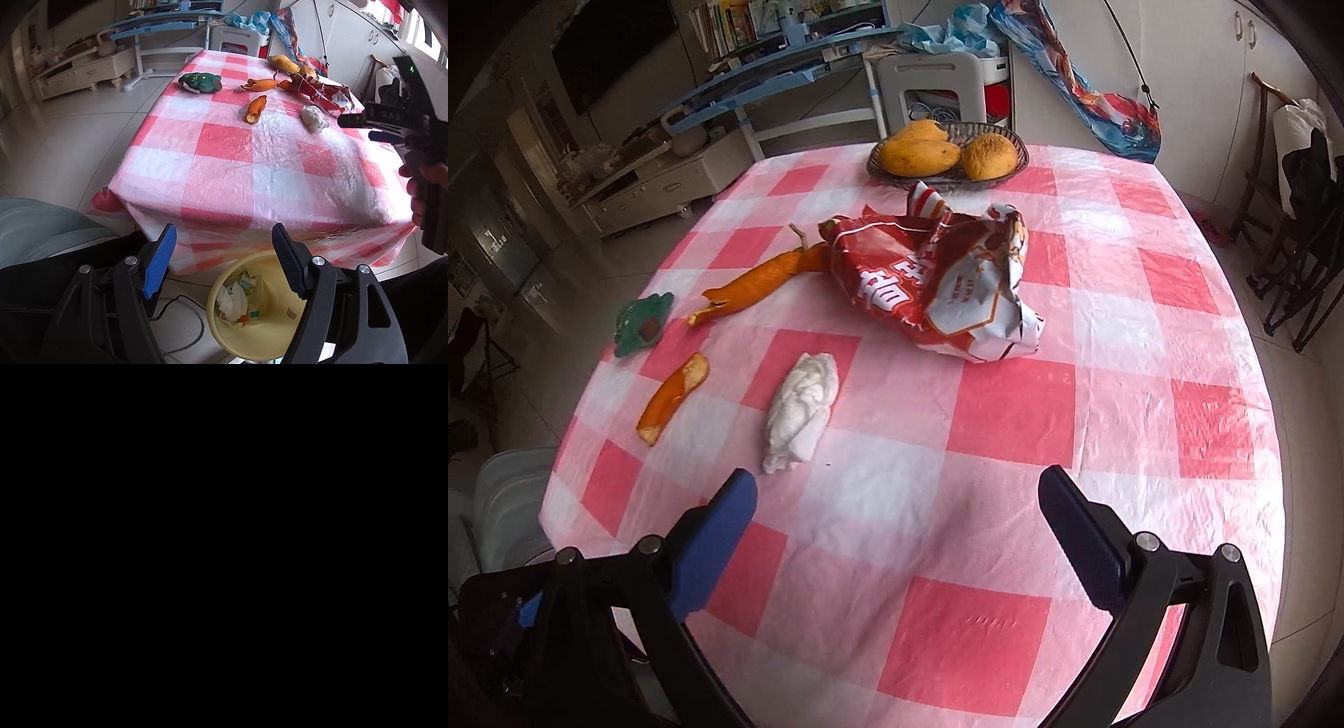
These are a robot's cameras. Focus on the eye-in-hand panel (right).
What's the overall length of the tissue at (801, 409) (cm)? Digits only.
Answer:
6.0
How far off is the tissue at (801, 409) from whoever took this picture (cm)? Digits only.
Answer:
14.7
